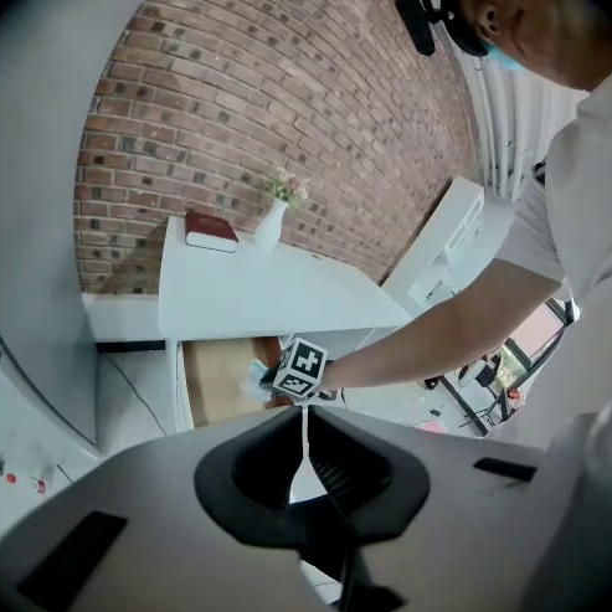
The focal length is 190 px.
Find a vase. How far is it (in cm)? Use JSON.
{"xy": [268, 232], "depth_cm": 73.1}
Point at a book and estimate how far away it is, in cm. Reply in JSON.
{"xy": [204, 230], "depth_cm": 51.9}
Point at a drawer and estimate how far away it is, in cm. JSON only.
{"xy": [210, 369], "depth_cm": 50.7}
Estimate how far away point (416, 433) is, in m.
0.06
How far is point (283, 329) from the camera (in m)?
0.45
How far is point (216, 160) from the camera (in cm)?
56.1
